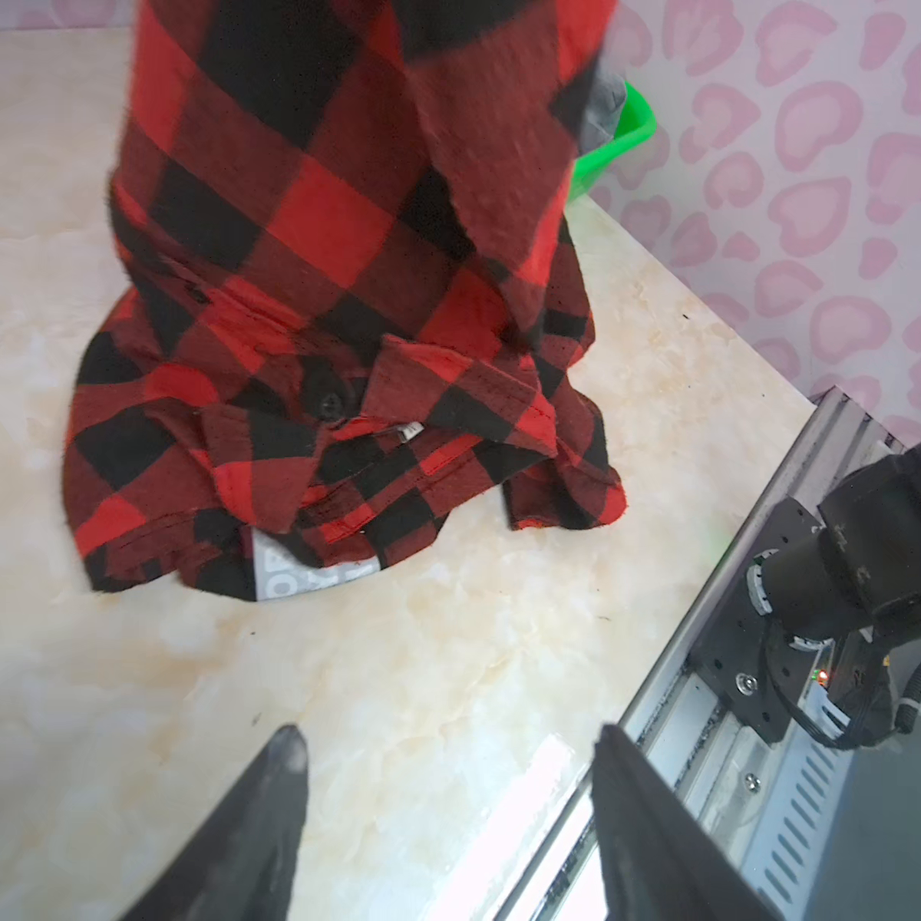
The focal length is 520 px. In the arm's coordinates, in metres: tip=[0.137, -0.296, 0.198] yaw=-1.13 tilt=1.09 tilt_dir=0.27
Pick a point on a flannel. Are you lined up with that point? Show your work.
Flannel: pixel (350, 148)
Where the gripper would land if lowered straight down: (315, 808)
Error right in the picture ~ -0.033 m, ignoring height (the point only appears right of the landing spot because of the viewpoint)
Error up in the picture ~ 0.141 m
Picture right, in the arm's axes = (cos(yaw), sin(yaw)) = (cos(-1.13), sin(-1.13)) = (0.427, -0.904)
Picture up, in the arm's axes = (-sin(yaw), cos(yaw)) = (0.904, 0.427)
Move = error right * picture right + error up * picture up = -0.033 * (0.427, -0.904) + 0.141 * (0.904, 0.427) = (0.113, 0.090) m
Target = tip + move = (0.137, -0.296) + (0.113, 0.090) = (0.250, -0.206) m
Distance to move = sqrt(0.113**2 + 0.090**2) = 0.144 m
Lined up (within 0.02 m)? 0.144 >= 0.02, so no
